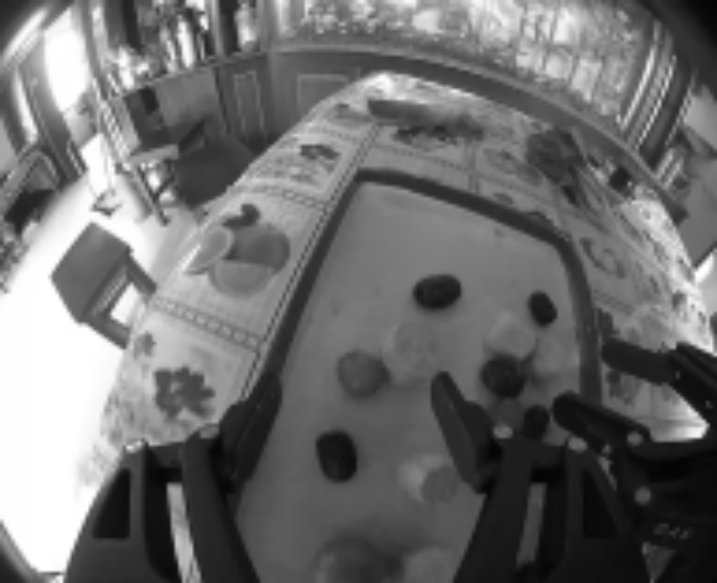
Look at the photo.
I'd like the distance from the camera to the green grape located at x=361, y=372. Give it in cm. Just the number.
13.6
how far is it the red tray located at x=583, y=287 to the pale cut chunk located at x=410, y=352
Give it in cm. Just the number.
16.4
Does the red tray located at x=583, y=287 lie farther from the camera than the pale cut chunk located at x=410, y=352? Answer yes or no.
yes
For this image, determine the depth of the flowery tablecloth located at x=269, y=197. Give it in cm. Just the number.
20.8
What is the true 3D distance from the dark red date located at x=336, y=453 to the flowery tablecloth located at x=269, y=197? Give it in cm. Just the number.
19.2
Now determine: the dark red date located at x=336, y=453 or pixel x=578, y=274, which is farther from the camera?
pixel x=578, y=274
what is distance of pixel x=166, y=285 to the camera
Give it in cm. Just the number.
16.9
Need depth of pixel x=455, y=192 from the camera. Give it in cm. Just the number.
19.7
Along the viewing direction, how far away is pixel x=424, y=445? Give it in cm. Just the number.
13.3
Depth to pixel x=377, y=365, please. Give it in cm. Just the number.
13.8
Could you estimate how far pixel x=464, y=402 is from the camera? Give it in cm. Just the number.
9.0
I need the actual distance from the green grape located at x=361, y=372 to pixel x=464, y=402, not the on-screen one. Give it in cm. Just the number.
5.9
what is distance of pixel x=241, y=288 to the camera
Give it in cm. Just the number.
16.8
